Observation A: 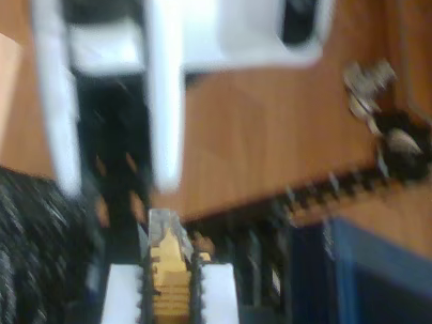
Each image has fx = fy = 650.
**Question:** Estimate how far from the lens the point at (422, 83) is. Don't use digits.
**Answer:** Four hundred ten centimetres.

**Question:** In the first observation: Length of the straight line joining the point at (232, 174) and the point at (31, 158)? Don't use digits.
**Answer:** Ninety-seven centimetres.

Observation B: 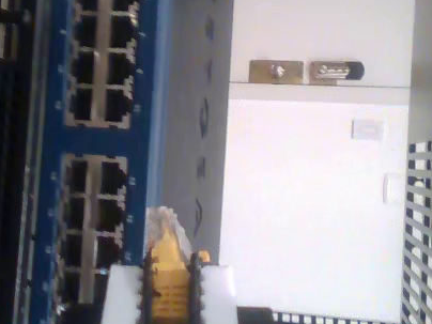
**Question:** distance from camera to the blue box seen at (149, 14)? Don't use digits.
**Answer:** Twenty-five centimetres.

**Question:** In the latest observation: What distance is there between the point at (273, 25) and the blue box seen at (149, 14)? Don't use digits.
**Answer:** One hundred eighty-seven centimetres.

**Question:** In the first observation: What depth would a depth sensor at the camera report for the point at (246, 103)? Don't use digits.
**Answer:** Two hundred seventy-seven centimetres.

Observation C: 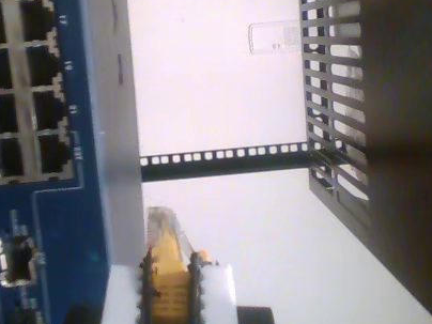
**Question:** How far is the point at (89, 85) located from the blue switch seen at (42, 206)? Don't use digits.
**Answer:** Four centimetres.

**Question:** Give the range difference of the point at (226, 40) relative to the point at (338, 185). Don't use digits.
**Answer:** One hundred seventy-eight centimetres.

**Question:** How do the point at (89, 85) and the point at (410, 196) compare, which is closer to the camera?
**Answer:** The point at (89, 85).

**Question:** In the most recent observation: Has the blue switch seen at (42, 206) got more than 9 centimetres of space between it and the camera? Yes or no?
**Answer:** Yes.

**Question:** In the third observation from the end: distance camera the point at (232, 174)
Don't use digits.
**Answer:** Two hundred fifty-six centimetres.

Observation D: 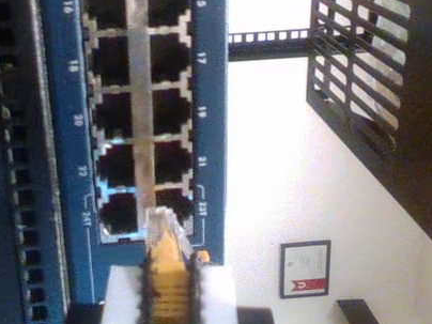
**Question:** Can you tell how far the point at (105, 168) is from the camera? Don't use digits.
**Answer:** Seventeen centimetres.

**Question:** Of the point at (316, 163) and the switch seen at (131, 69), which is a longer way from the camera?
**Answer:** The point at (316, 163).

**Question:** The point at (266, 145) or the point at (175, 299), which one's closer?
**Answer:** The point at (175, 299).

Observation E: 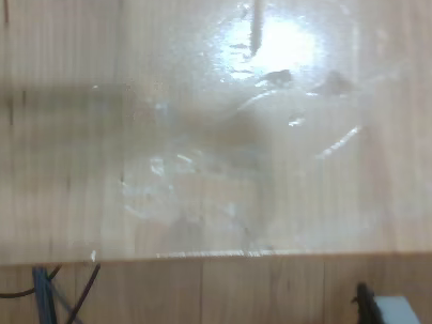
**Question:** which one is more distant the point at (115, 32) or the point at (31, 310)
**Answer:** The point at (31, 310).

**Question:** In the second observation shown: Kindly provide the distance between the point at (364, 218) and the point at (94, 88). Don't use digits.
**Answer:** One hundred eighty-eight centimetres.

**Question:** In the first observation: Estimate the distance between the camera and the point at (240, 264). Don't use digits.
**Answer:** Fifty-nine centimetres.

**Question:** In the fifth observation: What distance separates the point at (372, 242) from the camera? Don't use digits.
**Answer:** Twenty-seven centimetres.

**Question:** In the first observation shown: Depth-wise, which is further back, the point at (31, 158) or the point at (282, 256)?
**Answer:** The point at (31, 158).

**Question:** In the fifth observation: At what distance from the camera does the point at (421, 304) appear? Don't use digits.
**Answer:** One hundred fifteen centimetres.

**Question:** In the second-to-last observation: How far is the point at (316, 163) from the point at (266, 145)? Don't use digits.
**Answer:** Thirty-four centimetres.

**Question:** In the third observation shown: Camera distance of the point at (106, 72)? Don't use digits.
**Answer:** Twenty-four centimetres.

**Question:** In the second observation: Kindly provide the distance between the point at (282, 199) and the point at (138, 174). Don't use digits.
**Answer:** One hundred ninety centimetres.

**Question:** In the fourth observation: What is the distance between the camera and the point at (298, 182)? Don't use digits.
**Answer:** Three hundred forty-three centimetres.

